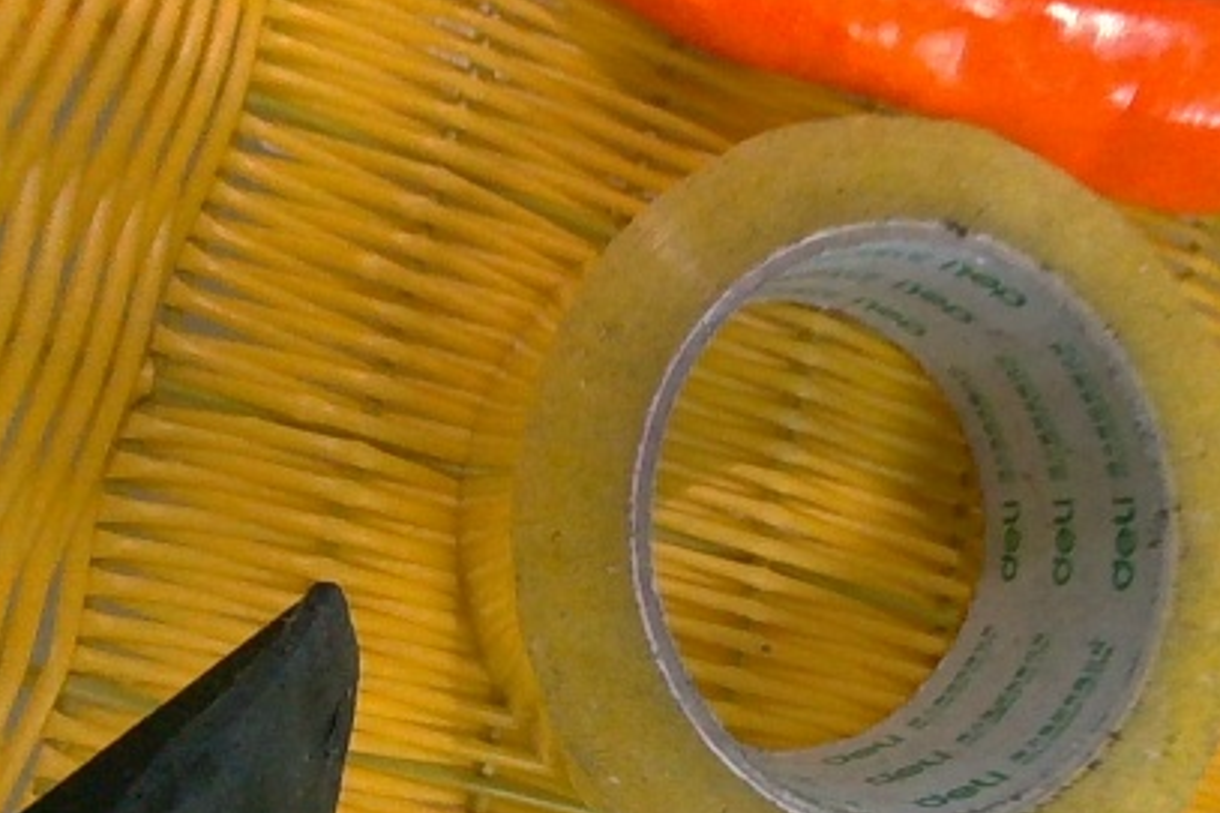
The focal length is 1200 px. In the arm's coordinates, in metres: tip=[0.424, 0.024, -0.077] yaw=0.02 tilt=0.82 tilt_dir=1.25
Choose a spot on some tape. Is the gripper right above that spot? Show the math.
Tape: pixel (562, 547)
Going straight down, the gripper lands at: (660, 644)
Error right in the image ≈ -0.013 m
Error up in the image ≈ 0.010 m
Image right, in the arm's axes = (cos(yaw), sin(yaw)) = (cos(0.02), sin(0.02)) = (1.000, 0.020)
Image up, in the arm's axes = (-sin(yaw), cos(yaw)) = (-0.020, 1.000)
Move = error right × image right + error up × image up = -0.013 × (1.000, 0.020) + 0.010 × (-0.020, 1.000) = (-0.013, 0.010) m
Target = tip + move = (0.424, 0.024) + (-0.013, 0.010) = (0.411, 0.034) m
Length of the move = √((-0.013)² + 0.010²) = 0.016 m
Lined up (within 0.02 m)? 0.016 < 0.02, so yes
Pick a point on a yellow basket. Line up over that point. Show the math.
Yellow basket: pixel (55, 250)
Going straight down, the gripper lands at: (660, 644)
Error right in the image ≈ -0.074 m
Error up in the image ≈ 0.046 m
Image right, in the arm's axes = (cos(yaw), sin(yaw)) = (cos(0.02), sin(0.02)) = (1.000, 0.020)
Image up, in the arm's axes = (-sin(yaw), cos(yaw)) = (-0.020, 1.000)
Move = error right × image right + error up × image up = -0.074 × (1.000, 0.020) + 0.046 × (-0.020, 1.000) = (-0.075, 0.045) m
Target = tip + move = (0.424, 0.024) + (-0.075, 0.045) = (0.349, 0.069) m
Length of the move = √((-0.075)² + 0.045²) = 0.087 m
Lined up already (within 0.02 m)? 0.087 ≥ 0.02, so no
